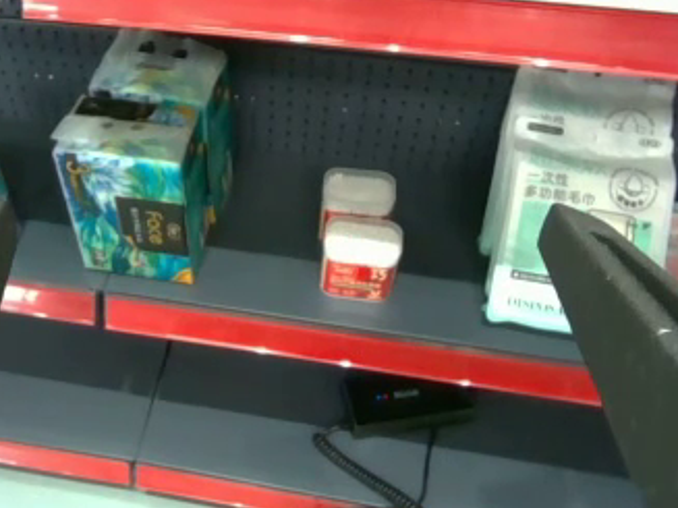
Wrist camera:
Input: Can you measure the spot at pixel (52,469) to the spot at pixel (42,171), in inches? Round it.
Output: 17
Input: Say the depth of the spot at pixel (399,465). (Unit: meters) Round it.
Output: 0.99
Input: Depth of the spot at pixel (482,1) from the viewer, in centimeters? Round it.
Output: 46
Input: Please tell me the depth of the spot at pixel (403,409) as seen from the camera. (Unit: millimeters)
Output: 1011
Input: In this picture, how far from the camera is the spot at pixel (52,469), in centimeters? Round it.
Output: 90
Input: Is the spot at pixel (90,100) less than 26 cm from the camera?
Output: No.
